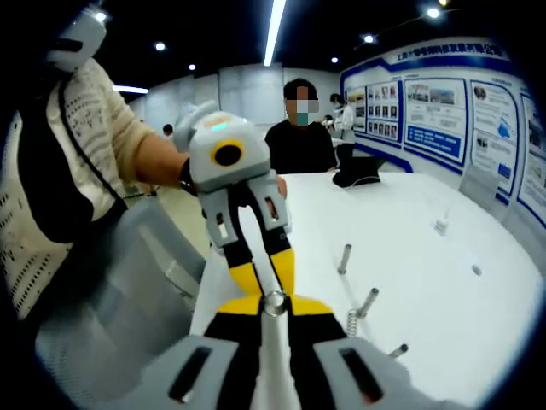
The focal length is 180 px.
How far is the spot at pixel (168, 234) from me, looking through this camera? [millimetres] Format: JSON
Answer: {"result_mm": 265}
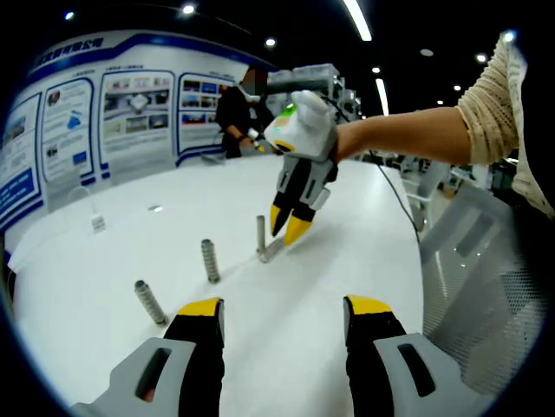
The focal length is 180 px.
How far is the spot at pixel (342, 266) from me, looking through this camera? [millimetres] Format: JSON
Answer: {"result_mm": 243}
